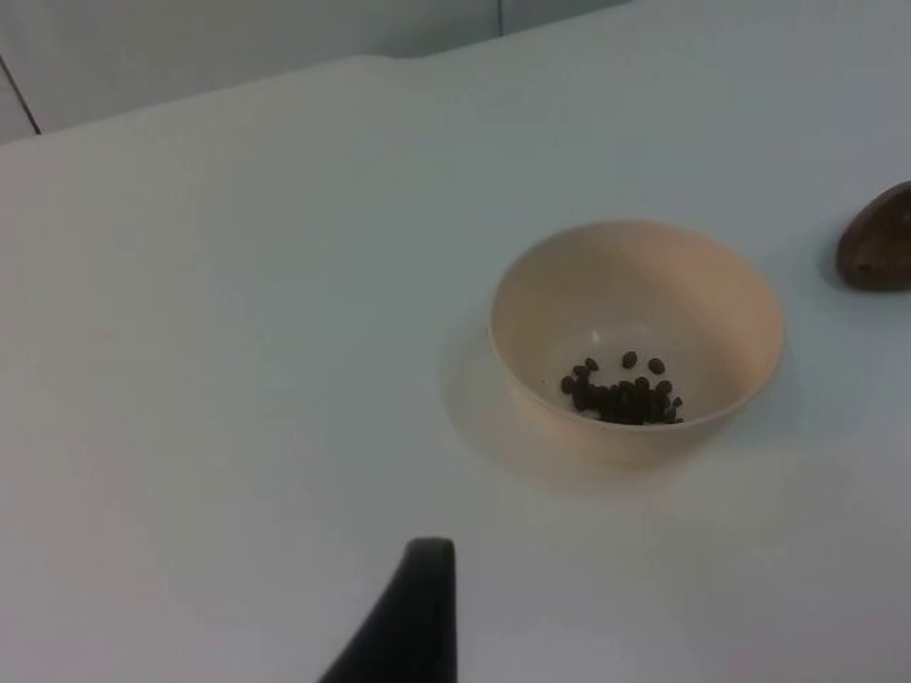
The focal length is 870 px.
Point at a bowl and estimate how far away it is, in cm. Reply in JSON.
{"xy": [641, 278], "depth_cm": 50.2}
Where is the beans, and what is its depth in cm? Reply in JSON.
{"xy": [622, 394], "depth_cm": 49.0}
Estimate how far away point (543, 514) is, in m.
0.449
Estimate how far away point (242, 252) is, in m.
0.593
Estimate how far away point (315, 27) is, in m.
0.717
